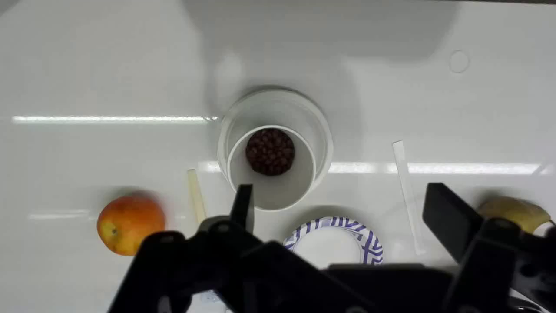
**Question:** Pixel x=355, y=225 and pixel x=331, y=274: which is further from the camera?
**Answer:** Pixel x=355, y=225 lies farther out.

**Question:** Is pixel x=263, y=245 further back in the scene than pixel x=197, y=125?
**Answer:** No

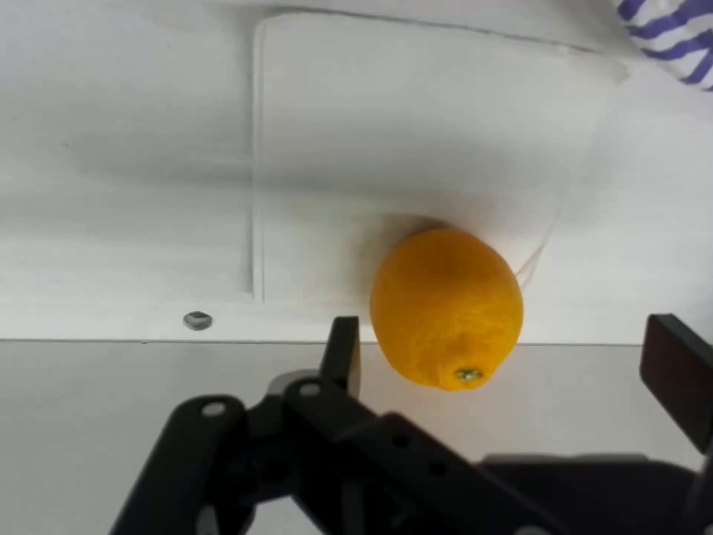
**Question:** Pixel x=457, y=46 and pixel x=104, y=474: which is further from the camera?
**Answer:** Pixel x=104, y=474 lies farther out.

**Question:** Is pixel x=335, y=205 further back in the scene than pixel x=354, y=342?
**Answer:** Yes

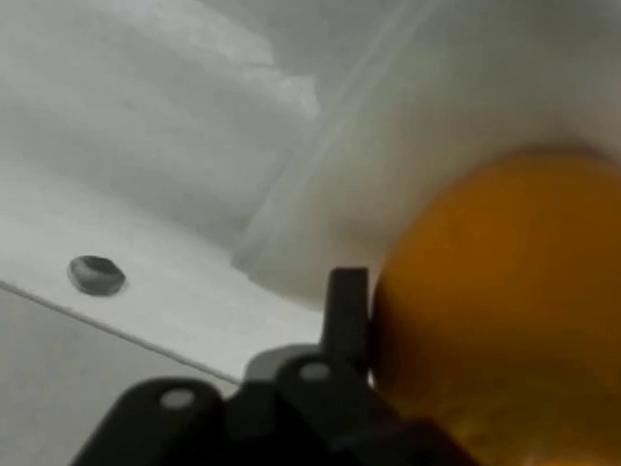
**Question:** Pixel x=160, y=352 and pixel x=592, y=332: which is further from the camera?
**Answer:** Pixel x=160, y=352 lies farther out.

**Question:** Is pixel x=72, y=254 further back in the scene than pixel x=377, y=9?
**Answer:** Yes

